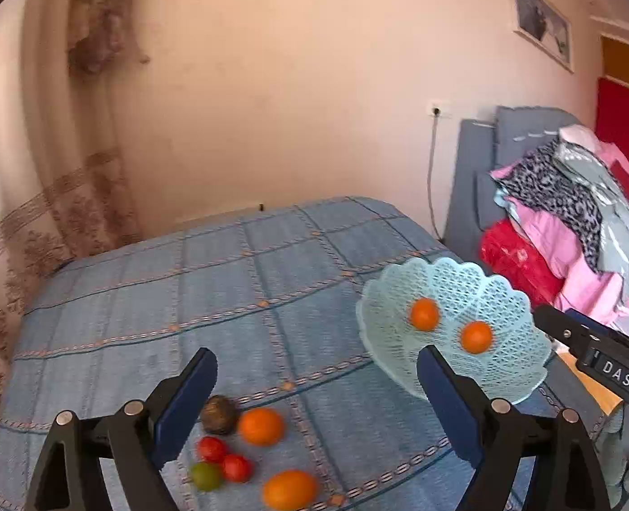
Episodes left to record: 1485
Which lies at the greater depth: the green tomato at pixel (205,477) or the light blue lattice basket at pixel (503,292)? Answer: the light blue lattice basket
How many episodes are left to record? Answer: 1485 episodes
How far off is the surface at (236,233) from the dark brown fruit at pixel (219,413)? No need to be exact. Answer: approximately 364 mm
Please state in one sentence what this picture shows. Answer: The picture shows a robotic gripper setup above a bed, on which there are a lattice basket and several small fruit-like items.
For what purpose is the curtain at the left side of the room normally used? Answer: It is normally used to cover a window and block light.
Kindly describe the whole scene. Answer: The scene is a room with pale peach walls and a bed spread with a blue, denim-patterned cover. Dark gripper jaws extend into view above an openwork bowl and a scattering of colourful round items. A heap of clothing and fabric lies at the right, and a patterned curtain hangs at the left.
